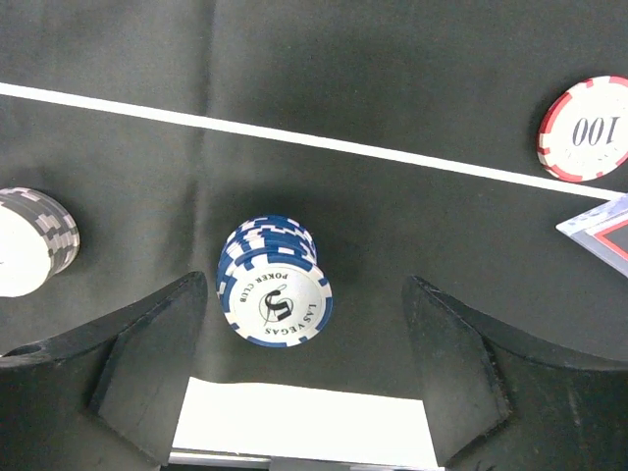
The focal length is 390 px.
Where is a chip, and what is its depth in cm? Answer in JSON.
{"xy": [583, 132], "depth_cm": 14.8}
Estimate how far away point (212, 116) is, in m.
0.146
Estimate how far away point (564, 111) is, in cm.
14.4
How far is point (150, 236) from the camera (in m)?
0.166
